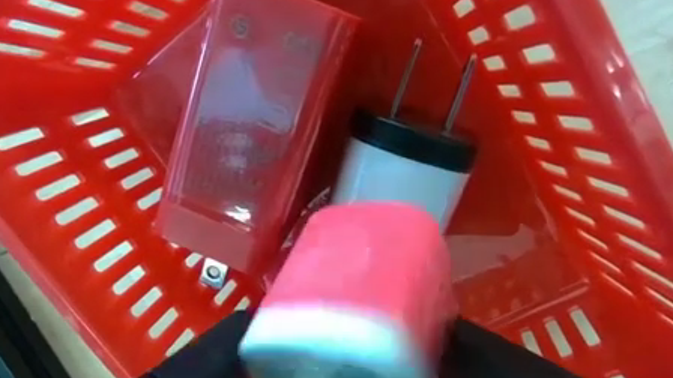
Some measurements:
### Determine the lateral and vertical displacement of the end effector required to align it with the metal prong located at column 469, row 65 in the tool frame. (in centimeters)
In the end effector's frame, pointing the fingers straight at the metal prong located at column 469, row 65 calls for a shift of 3.1 centimeters right and 5.9 centimeters up.

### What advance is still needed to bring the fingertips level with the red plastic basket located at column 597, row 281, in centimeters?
2.4 centimeters in the pointing direction.

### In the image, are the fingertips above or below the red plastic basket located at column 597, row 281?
The fingertips appear below the red plastic basket located at column 597, row 281 in the image.

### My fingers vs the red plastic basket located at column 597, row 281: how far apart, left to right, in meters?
Roughly 0.071 meters right for the red plastic basket located at column 597, row 281.

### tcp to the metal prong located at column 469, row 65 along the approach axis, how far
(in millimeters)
About 28 millimeters.

